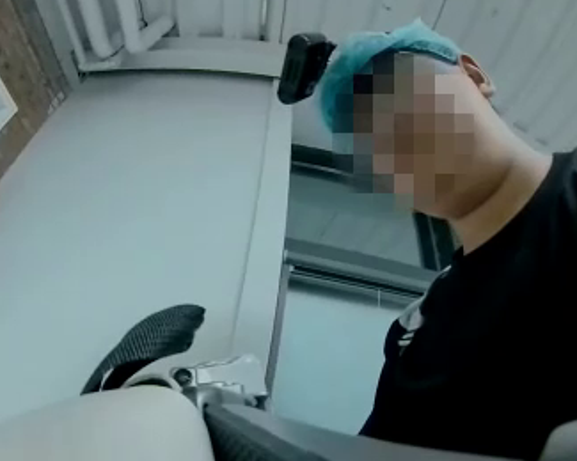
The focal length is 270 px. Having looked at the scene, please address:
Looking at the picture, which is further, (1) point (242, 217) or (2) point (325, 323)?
(2) point (325, 323)

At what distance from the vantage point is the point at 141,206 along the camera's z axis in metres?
0.767

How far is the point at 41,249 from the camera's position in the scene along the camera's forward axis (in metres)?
0.592

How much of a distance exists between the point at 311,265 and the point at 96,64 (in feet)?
4.403

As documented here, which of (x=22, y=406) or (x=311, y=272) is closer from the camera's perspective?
(x=22, y=406)

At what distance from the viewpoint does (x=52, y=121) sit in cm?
93.6

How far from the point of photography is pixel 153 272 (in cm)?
65.6

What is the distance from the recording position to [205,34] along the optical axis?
1334 millimetres

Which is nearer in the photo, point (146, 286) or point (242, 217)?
point (146, 286)

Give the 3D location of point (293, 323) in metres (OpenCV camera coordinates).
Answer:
(0.031, 0.345, 0.989)

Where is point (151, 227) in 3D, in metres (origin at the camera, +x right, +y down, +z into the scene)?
(-0.401, -0.018, 0.733)

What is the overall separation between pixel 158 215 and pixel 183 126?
472 millimetres

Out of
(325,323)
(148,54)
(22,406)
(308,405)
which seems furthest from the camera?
(148,54)

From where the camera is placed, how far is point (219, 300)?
0.667m

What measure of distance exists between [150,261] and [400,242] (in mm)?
1320

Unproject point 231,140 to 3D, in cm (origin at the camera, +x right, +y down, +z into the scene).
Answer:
(-20.7, -35.6, 103.9)

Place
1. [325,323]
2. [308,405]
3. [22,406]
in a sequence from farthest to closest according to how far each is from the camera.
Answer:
[325,323]
[308,405]
[22,406]

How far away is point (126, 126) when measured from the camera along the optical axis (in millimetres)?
980

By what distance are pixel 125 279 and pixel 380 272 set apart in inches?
38.73

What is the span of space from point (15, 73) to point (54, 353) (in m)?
1.174

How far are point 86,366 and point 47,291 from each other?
0.262m

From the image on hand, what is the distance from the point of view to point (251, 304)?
0.674m

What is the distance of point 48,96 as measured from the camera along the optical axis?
927mm
